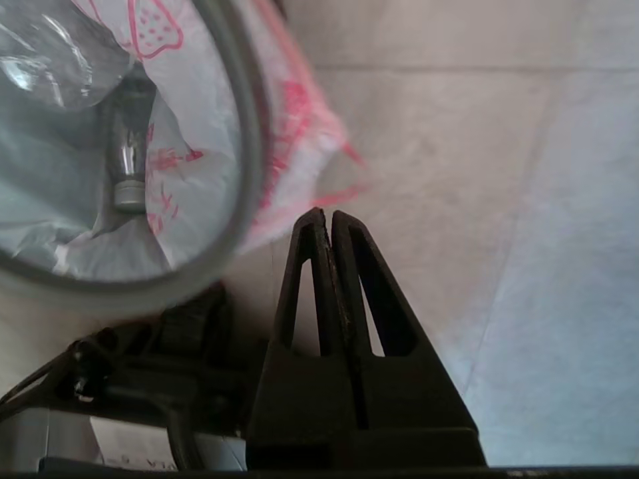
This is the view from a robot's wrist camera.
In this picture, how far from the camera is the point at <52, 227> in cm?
Roughly 29.1cm
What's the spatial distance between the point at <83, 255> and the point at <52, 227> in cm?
Roughly 2.8cm
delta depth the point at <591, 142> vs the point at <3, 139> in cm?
Roughly 21.7cm
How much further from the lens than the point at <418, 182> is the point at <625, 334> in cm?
Roughly 9.3cm
